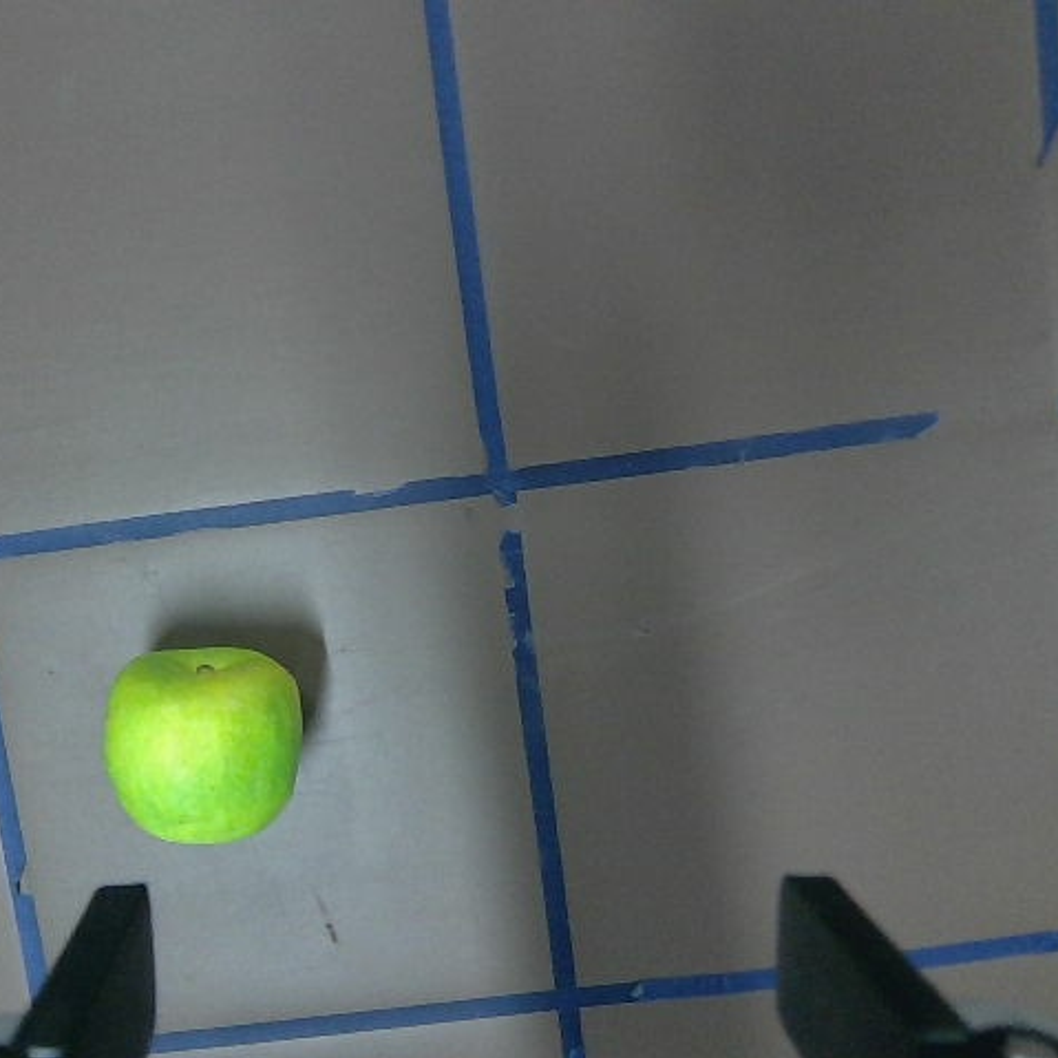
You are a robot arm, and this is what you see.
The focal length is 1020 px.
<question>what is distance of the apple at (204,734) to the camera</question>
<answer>approximately 14.9 inches</answer>
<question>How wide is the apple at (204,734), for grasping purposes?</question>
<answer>approximately 2.9 inches</answer>
